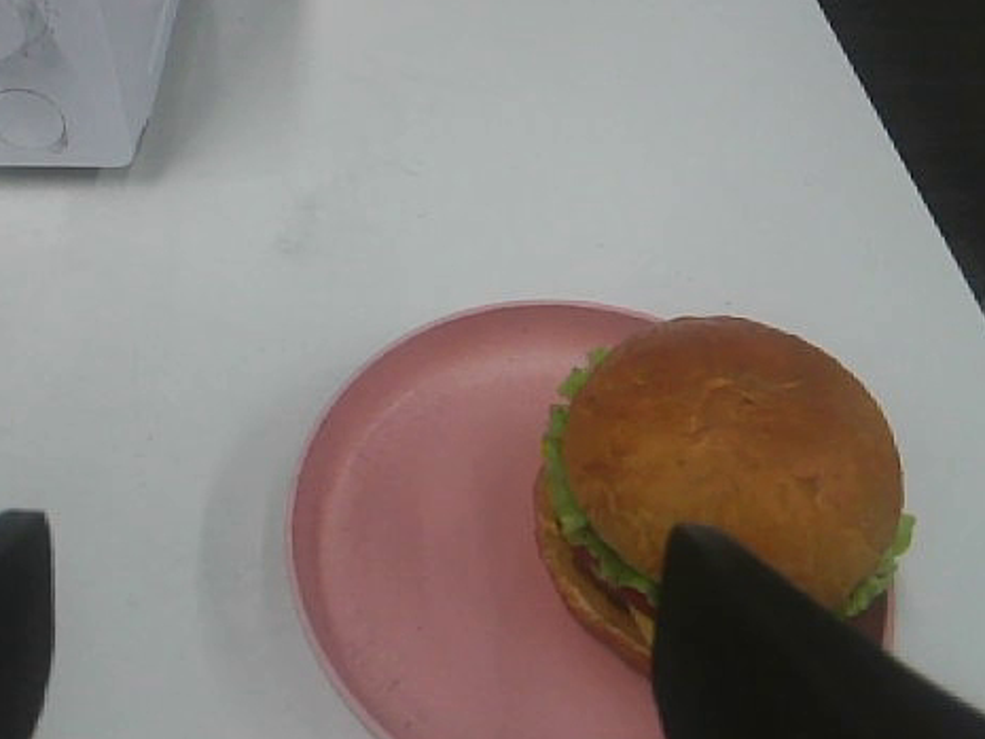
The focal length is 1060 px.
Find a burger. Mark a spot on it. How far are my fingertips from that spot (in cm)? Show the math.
Where the fingertips would meet: at (368, 591), depth ≈ 12.0 cm
Burger: at (721, 449), depth ≈ 30.8 cm
Ahead = object depth - fingertip depth = 30.8 - 12.0 = 18.8 cm
Right of the fingertips ≈ 10.2 cm
Down from the fingertips ≈ 0.7 cm
Straight-line distance = √(ahead² + right² + down²) = √(18.8² + 10.2² + 0.7²) = 21.4 cm
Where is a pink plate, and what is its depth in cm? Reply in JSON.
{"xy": [418, 568], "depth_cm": 38.6}
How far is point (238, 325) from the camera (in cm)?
47.5
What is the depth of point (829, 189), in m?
0.53
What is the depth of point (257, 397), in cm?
44.7
